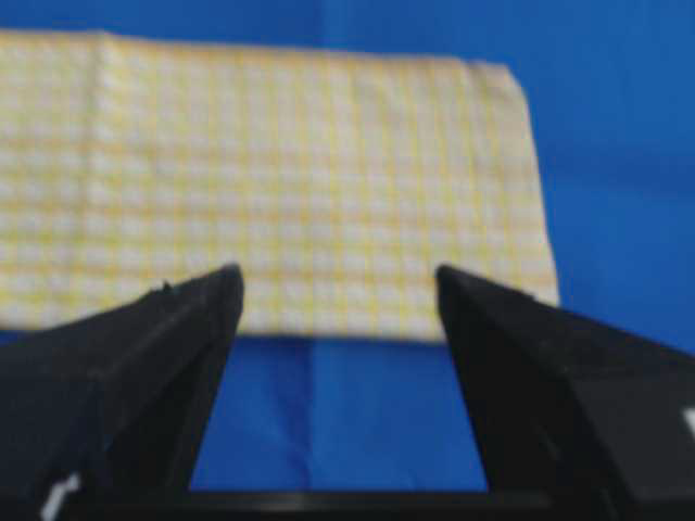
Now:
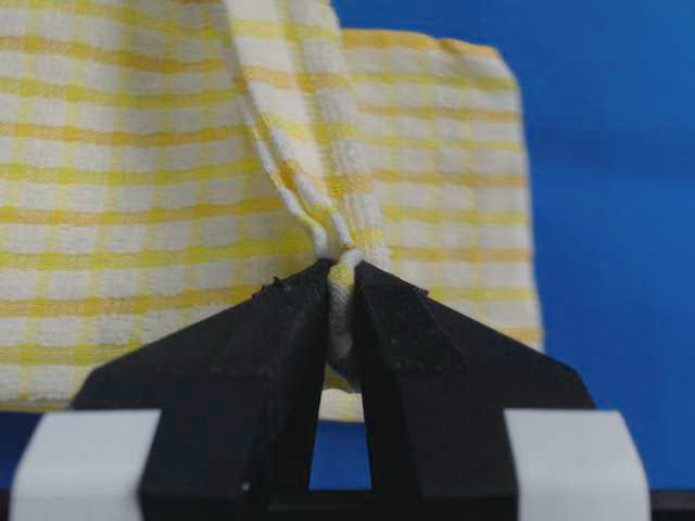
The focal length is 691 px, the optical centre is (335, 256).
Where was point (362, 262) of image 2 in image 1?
moved
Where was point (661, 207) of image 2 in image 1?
[591, 214]
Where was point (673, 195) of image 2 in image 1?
[600, 206]
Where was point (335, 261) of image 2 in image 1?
moved
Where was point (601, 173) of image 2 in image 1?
[548, 188]
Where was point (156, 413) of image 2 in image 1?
on the gripper
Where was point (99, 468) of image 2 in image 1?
moved
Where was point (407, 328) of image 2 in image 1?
on the gripper
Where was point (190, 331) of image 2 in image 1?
on the gripper
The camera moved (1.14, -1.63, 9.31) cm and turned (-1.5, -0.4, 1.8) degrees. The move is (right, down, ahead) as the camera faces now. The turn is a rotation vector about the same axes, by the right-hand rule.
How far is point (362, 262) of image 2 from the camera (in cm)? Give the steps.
Same point in image 1: it moved, so can't triangulate
Depth ≈ 14.7 cm
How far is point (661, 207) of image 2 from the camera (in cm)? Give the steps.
Same point in image 1: (591, 214)
Lens distortion: small
With the camera's turn undone = (591, 214) rotated by (1.5, 0.4, -1.8) degrees = (595, 188)
Disparity in x = 595 - 661 = -66 px
Pixels from centre = 595 - 335 = 260 px
Depth = (focal length · move right - pixels from centre · move ahead) / disparity = (691 · 1.14 - 260 · 9.31) / (-66) = (787.74 - 2420.6) / (-66) = -1632.86 / (-66) = 24.7 cm
